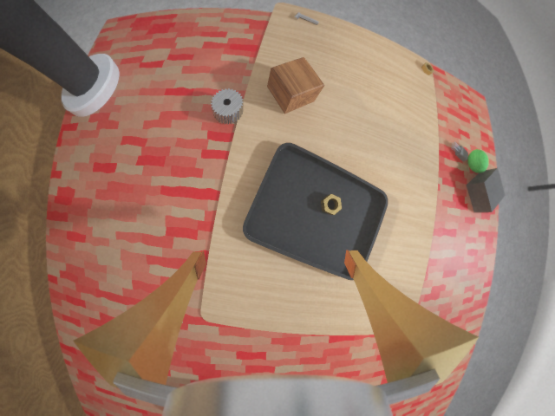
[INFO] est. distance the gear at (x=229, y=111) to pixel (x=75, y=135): 0.215 metres.
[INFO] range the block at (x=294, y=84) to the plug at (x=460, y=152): 0.283 metres.
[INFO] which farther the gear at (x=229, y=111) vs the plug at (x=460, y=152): The plug.
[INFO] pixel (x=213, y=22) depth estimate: 0.240 metres.
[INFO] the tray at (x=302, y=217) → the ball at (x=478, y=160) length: 0.305 metres.
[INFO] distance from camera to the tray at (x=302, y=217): 0.242 metres.
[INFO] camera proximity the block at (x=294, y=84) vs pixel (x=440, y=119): The block at (x=294, y=84).
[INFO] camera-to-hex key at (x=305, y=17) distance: 0.252 metres.
